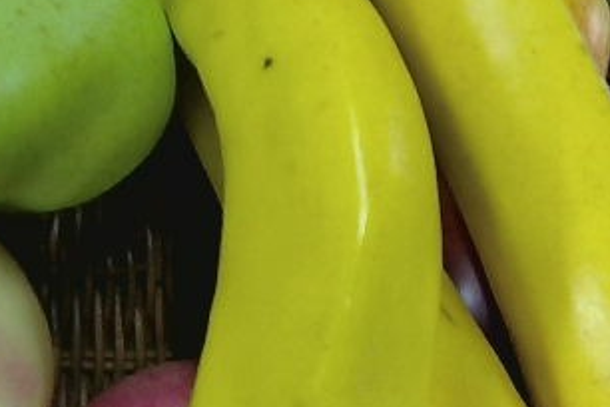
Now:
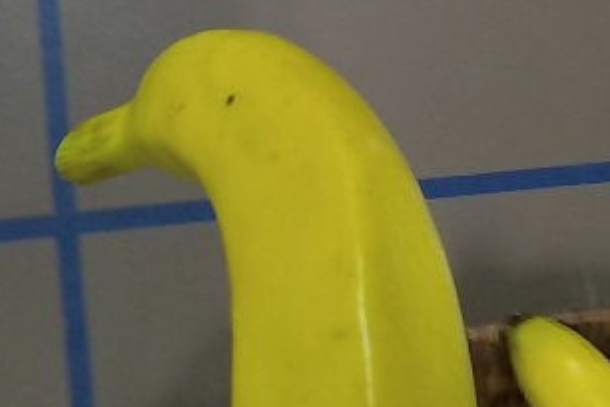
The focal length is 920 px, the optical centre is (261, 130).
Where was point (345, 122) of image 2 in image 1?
moved
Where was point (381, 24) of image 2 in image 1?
out of view
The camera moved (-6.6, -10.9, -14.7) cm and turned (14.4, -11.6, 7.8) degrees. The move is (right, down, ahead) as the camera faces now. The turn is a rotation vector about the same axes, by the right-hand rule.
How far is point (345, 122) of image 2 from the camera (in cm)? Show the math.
In image 1: it moved, so can't triangulate
Depth ≈ 12.4 cm
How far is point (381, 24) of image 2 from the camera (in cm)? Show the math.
In image 1: out of view, so can't triangulate
Depth ≈ 46.0 cm
